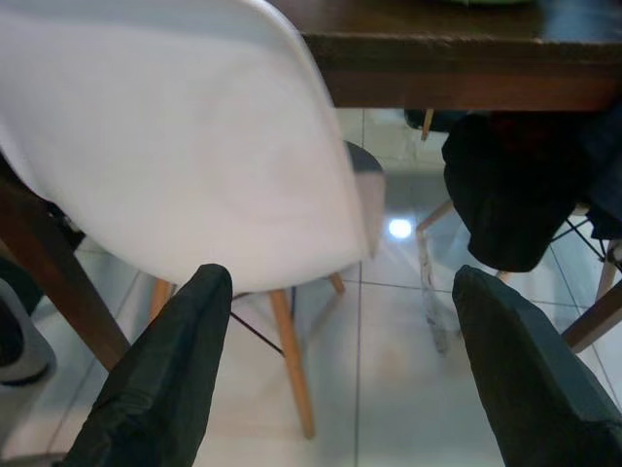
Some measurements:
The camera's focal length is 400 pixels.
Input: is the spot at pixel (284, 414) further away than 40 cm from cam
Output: yes
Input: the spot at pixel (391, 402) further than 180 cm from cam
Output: no
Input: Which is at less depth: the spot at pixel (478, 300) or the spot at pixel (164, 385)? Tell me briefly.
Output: That would be the spot at pixel (164, 385).
